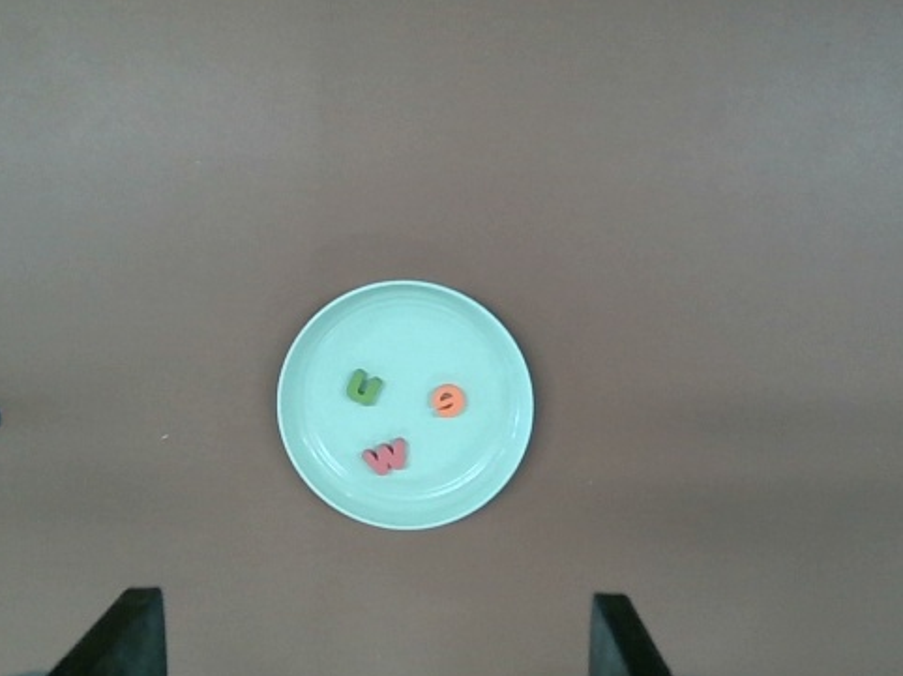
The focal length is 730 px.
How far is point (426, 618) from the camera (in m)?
0.61
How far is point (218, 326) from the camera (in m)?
0.58
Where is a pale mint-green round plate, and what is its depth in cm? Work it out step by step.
Pixel: (416, 334)
Edges: (278, 405), (532, 405)
Size in the image = 532 - 278 = 254 px
Actual size ≈ 19.8 cm
Depth = focal length × actual size / size in the image = 730 × 19.8 / 254 = 56.9 cm
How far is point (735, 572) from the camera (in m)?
0.60
